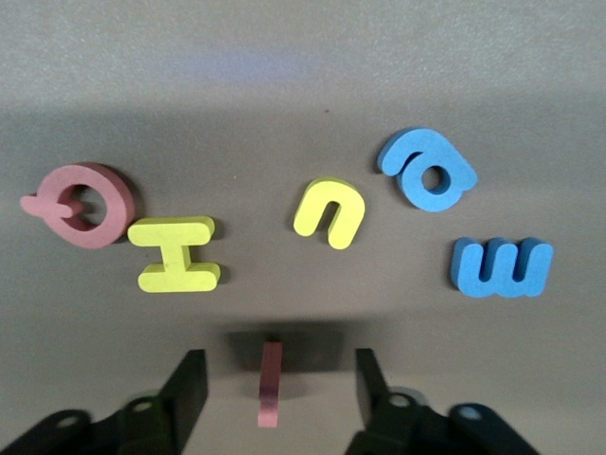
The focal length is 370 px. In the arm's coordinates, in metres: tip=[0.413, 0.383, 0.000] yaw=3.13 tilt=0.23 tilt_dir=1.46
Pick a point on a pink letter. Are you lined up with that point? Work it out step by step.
Pink letter: pixel (269, 382)
Going straight down, the gripper lands at: (280, 362)
Error right in the image ~ -0.004 m
Error up in the image ~ 0.001 m
Image right, in the arm's axes = (cos(yaw), sin(yaw)) = (cos(3.13), sin(3.13)) = (-1.000, 0.012)
Image up, in the arm's axes = (-sin(yaw), cos(yaw)) = (-0.012, -1.000)
Move = error right * image right + error up * image up = -0.004 * (-1.000, 0.012) + 0.001 * (-0.012, -1.000) = (0.004, -0.001) m
Goal = tip + move = (0.413, 0.383) + (0.004, -0.001) = (0.417, 0.382) m
Length of the move = sqrt(0.004**2 + (-0.001)**2) = 0.004 m
Lined up (within 0.02 m)? 0.004 < 0.02, so yes
